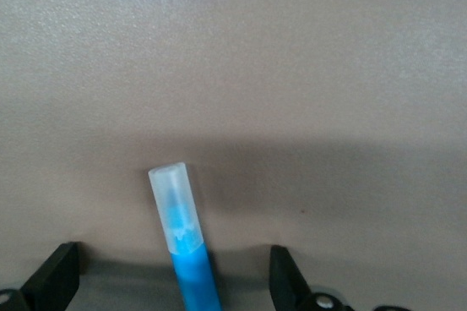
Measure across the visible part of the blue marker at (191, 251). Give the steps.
Actual size ≈ 1.5 cm
Edge pixels: (172, 256), (205, 248)
Apparent size = √((205 − 172)² + (256 − 248)²) = 34 px
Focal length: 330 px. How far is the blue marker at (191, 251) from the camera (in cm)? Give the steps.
Depth = focal length × actual size ÷ apparent size = 330 × 1.5 ÷ 34 = 14.6 cm
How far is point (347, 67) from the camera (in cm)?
13.4
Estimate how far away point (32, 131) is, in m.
0.14
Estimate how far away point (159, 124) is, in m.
0.14
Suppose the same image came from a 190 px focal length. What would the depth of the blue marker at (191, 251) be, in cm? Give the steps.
Depth = focal length × actual size ÷ apparent size = 190 × 1.5 ÷ 34 = 8.4 cm
